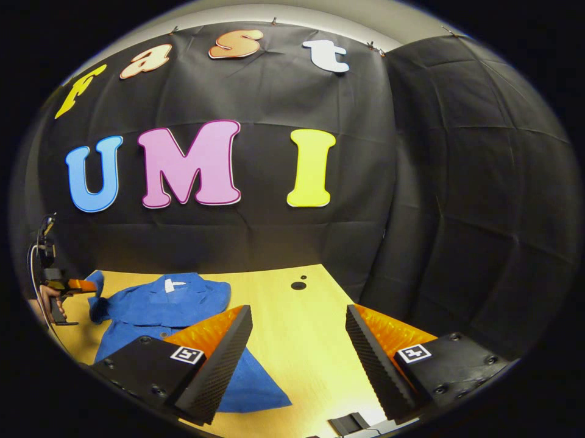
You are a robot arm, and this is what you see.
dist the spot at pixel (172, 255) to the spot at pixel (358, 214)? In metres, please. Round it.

0.75 metres

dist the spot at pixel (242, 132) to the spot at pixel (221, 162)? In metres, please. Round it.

0.12 metres

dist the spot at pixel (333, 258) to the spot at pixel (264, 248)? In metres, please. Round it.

0.31 metres

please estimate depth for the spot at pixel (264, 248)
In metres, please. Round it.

0.71 metres

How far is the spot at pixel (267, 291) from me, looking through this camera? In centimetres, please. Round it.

60 centimetres

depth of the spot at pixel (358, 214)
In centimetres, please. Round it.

76 centimetres

